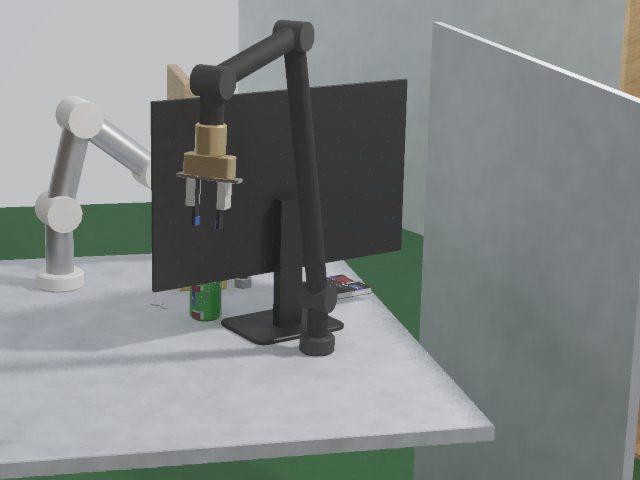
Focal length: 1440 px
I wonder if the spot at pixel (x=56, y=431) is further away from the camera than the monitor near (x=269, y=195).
no
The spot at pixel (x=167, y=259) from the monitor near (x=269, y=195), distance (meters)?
about 0.26 m
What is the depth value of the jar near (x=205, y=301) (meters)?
about 3.03 m
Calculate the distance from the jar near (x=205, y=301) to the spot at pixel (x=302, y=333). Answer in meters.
about 0.26 m
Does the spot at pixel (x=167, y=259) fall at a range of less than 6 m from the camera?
yes
